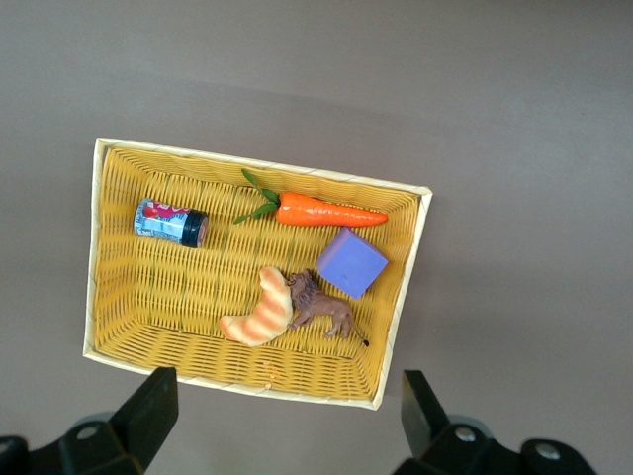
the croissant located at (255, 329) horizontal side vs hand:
Left.
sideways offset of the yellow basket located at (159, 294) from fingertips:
Left: 8.1 inches.
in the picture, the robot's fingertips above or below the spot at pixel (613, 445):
Above.
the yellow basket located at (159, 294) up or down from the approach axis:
Down.
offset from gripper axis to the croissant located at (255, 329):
Left: 2.7 inches, down: 3.8 inches.
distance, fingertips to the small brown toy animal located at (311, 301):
13.2 inches.
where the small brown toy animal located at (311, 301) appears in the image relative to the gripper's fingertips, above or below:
Above.
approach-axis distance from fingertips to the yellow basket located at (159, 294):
14.3 inches.
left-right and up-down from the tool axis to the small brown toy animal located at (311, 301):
Right: 0.1 inches, down: 2.4 inches.
